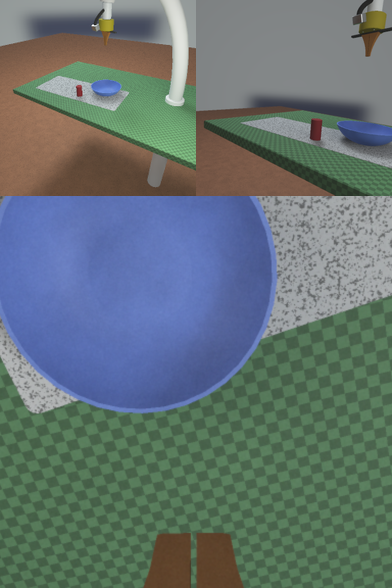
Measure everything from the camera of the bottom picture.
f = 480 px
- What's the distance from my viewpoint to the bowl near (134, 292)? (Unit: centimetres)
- About 32.6 centimeters from the camera.
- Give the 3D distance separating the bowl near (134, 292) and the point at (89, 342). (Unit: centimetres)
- 4.6 centimeters
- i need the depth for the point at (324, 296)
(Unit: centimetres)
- Its depth is about 33.6 centimeters.
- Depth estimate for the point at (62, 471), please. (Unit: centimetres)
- Looks like 37.9 centimeters.
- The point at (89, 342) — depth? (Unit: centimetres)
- It's 32.9 centimeters away.
